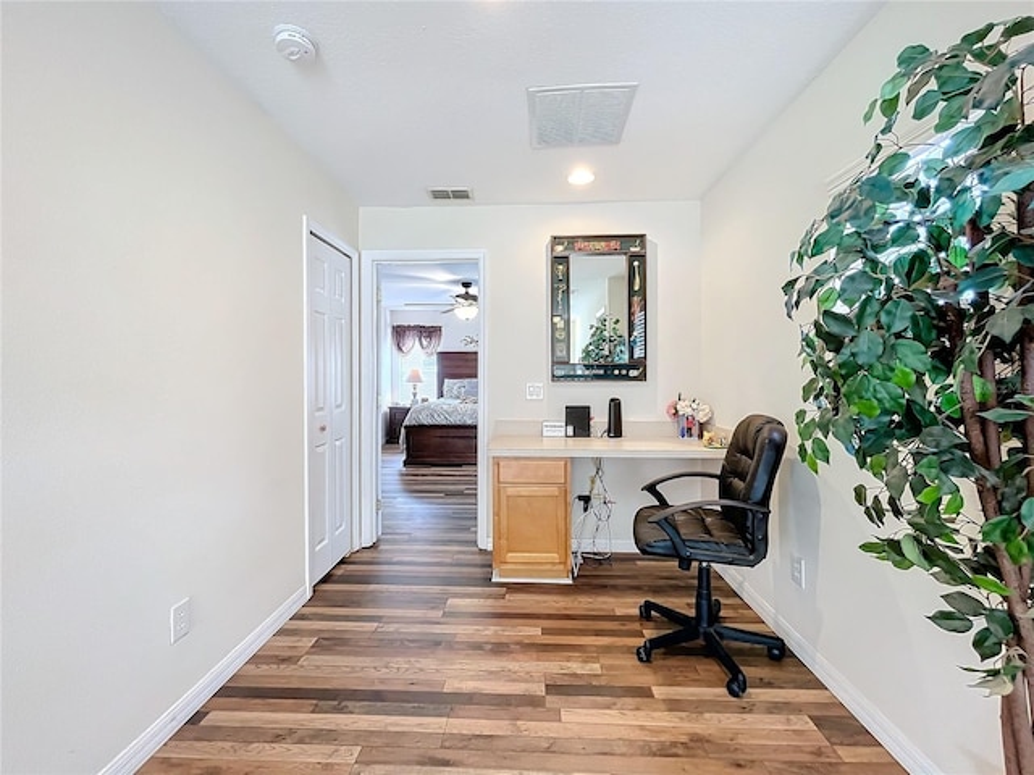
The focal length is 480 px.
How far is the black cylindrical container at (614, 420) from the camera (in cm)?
326.6
